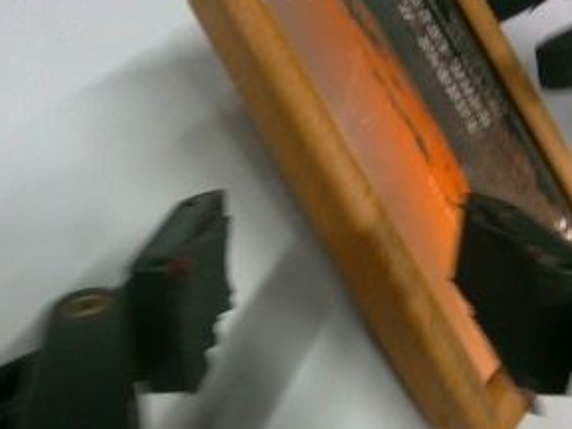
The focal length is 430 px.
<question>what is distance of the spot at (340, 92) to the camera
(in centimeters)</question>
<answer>13.6 cm</answer>
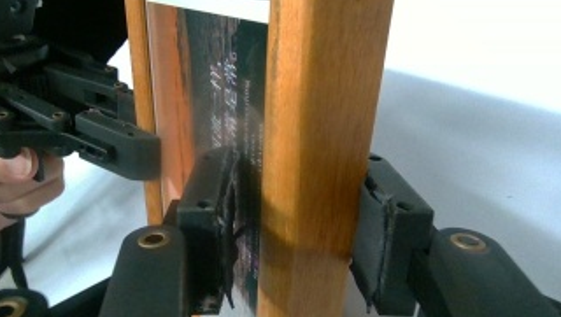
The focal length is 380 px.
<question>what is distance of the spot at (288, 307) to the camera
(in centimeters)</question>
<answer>8.4 cm</answer>
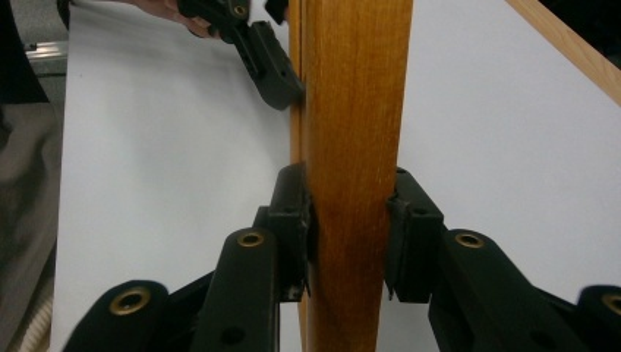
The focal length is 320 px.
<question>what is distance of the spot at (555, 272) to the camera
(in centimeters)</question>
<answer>21.9 cm</answer>
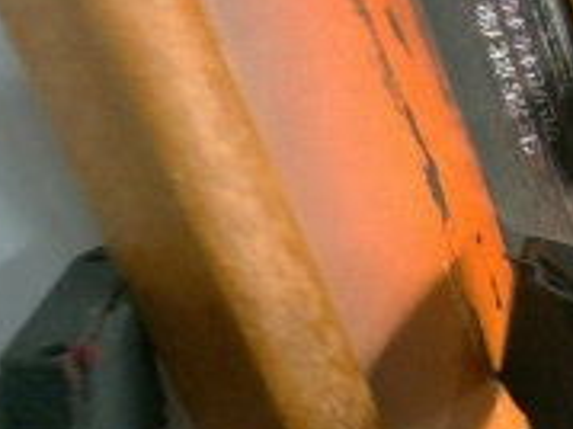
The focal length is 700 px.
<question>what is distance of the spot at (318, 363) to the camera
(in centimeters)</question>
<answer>6.8 cm</answer>
